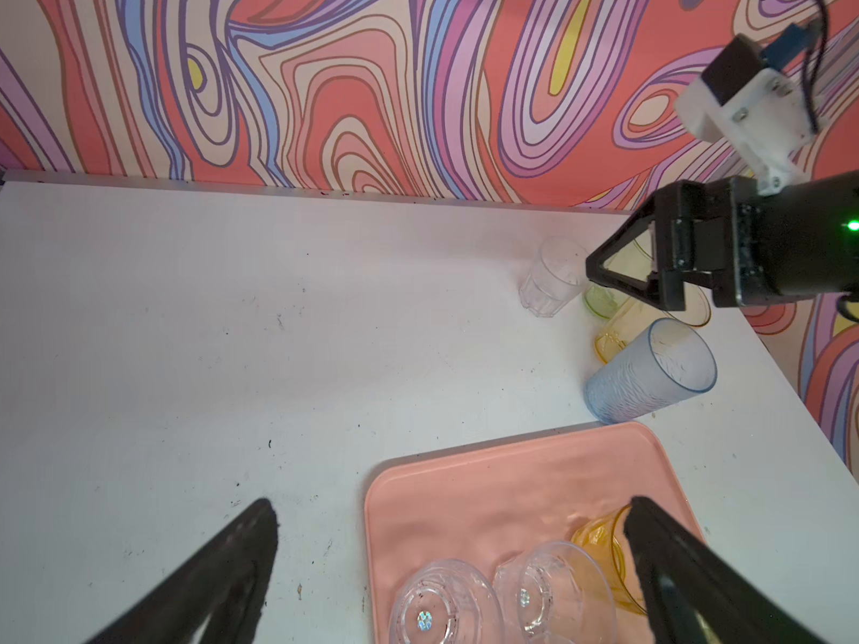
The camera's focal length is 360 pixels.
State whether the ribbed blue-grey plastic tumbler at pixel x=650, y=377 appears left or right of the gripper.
right
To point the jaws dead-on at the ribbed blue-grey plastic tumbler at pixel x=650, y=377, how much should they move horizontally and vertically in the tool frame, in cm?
right: 21.2 centimetres, down: 13.9 centimetres
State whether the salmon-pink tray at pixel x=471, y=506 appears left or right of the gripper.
right
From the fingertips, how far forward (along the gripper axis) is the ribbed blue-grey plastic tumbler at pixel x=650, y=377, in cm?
25.2 centimetres
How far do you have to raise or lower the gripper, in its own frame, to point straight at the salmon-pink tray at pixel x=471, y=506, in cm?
down: 25.1 centimetres
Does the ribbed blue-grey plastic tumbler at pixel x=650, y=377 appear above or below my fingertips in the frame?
above
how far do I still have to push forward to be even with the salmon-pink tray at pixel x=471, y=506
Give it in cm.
19.2 centimetres
